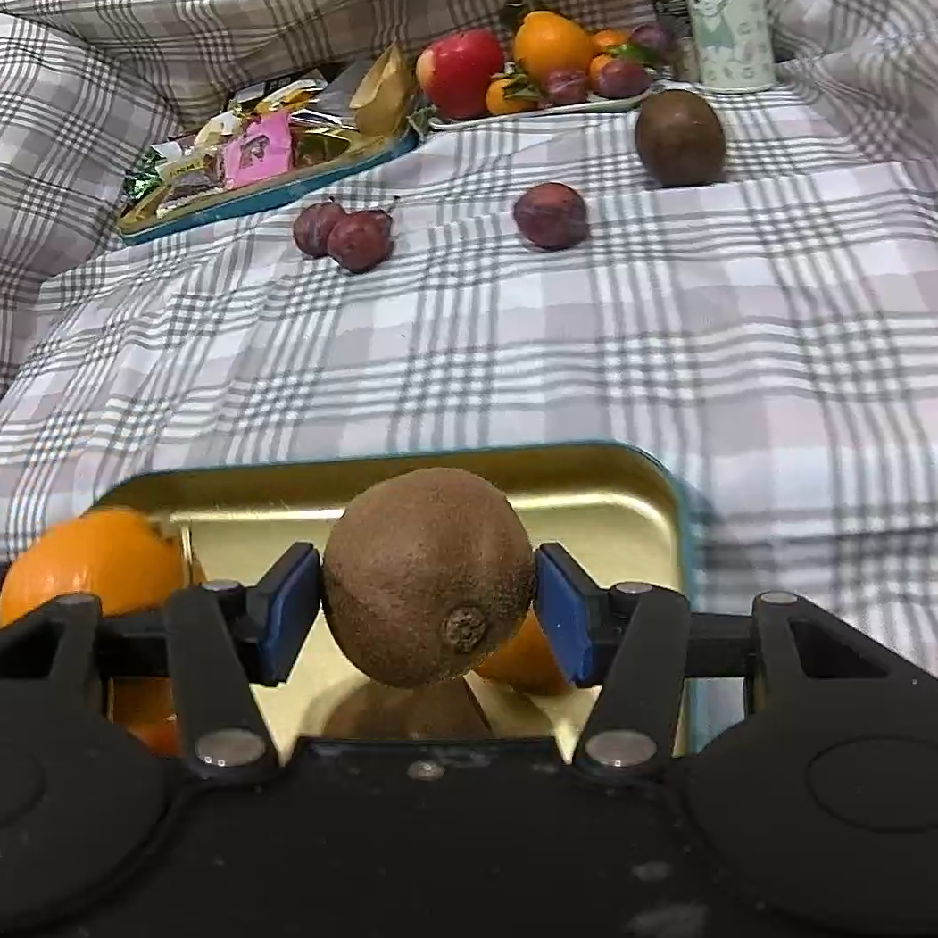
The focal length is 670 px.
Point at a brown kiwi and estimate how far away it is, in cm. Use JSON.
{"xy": [428, 578], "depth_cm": 12.5}
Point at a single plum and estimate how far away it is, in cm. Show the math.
Position in the image: (551, 216)
Edges: (519, 232), (585, 203)
Size in pixels = √((585 − 519)² + (232 − 203)²) = 72 px
Actual size ≈ 4.2 cm
Depth = focal length × actual size / size in pixels = 670 × 4.2 / 72 = 39.1 cm
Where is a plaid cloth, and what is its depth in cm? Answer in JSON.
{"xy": [590, 345], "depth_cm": 32.2}
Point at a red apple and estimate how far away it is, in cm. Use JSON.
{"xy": [460, 62], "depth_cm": 50.0}
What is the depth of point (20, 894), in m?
0.032
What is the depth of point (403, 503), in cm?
13.6
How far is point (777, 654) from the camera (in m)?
0.071
